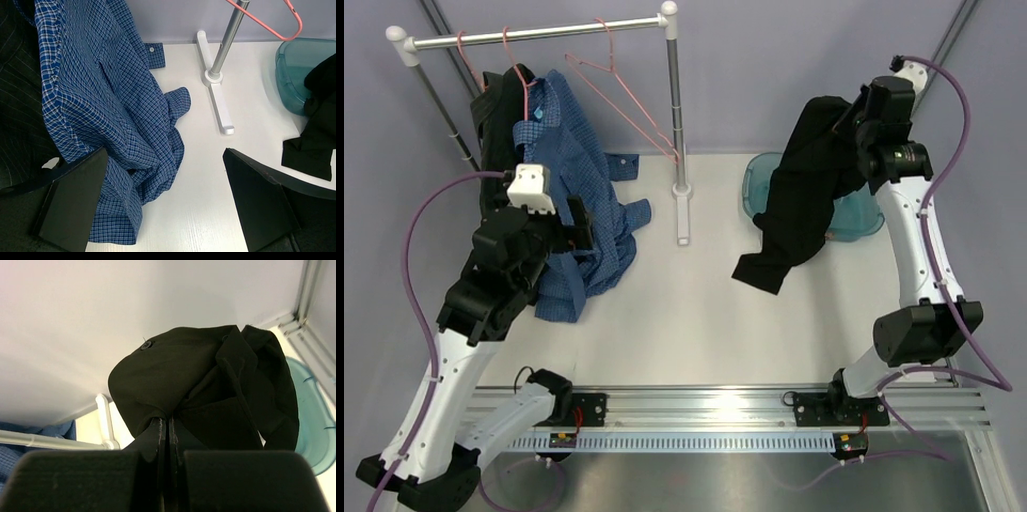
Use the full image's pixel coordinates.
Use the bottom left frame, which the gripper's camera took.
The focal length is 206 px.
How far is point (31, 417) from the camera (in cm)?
69.1
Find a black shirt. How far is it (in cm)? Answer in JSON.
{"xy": [210, 381], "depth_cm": 15.3}
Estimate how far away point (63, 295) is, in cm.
36.6
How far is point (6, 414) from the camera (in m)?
0.63
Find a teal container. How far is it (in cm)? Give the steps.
Position in the image: (310, 417)
Edges: (309, 369), (319, 474)
Apparent span = √((319 − 309)² + (474 − 369)²) = 105 px
True span ≈ 19.5 cm
Distance = focal length × true span ÷ apparent span = 206 × 19.5 ÷ 105 = 38.3 cm
